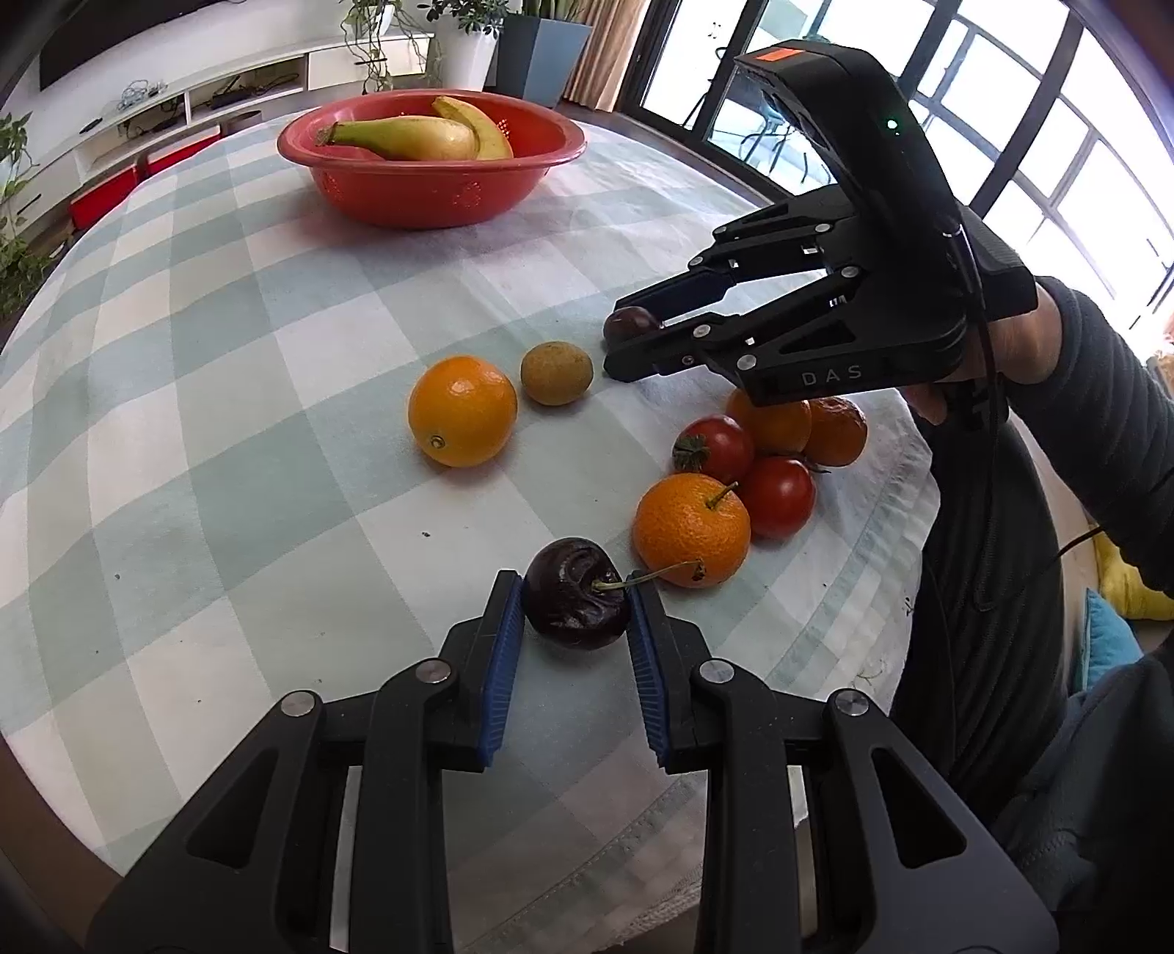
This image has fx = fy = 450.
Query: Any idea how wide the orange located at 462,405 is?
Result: 3.5 centimetres
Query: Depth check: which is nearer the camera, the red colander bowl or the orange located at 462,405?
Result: the orange
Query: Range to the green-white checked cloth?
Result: 12.1 centimetres
